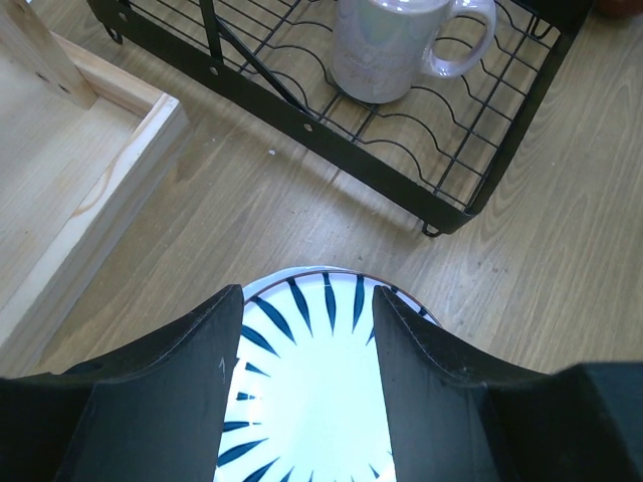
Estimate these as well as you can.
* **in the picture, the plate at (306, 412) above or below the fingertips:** Below
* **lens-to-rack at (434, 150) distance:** 39.6 cm
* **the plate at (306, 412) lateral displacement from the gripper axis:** Left: 0.6 cm
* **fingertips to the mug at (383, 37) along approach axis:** 23.4 cm
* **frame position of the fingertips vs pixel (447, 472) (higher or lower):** Higher
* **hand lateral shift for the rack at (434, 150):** Right: 11.8 cm
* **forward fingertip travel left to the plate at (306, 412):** 1.0 cm
